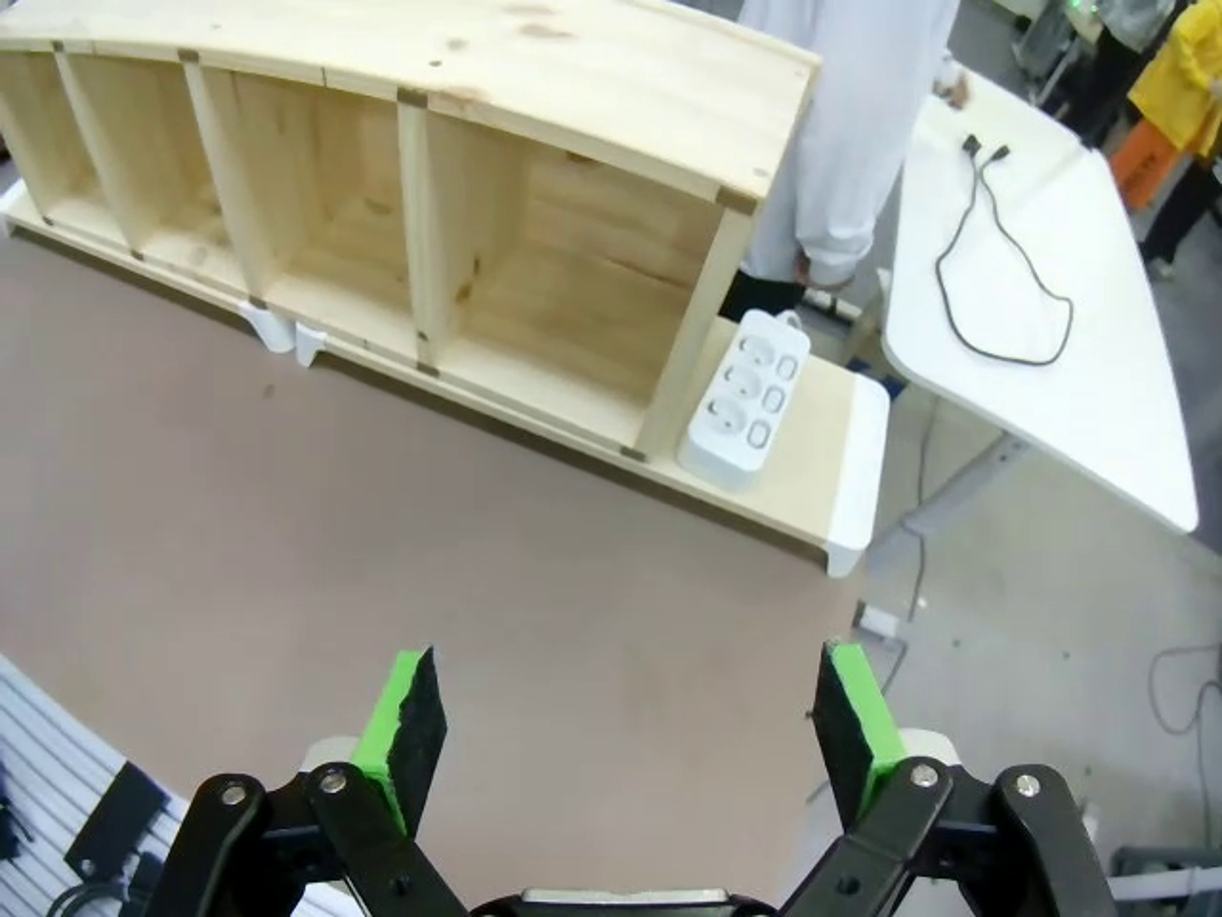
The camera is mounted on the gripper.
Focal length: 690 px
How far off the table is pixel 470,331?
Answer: 71 millimetres
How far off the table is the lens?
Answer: 545 millimetres
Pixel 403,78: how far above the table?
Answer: 339 millimetres
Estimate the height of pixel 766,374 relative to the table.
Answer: 89 millimetres
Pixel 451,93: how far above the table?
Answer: 339 millimetres
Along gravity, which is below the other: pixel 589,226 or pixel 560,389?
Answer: pixel 560,389
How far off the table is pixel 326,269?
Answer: 72 millimetres
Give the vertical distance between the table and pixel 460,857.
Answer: 0 millimetres
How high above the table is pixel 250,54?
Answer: 337 millimetres
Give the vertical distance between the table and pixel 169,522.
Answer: 0 millimetres
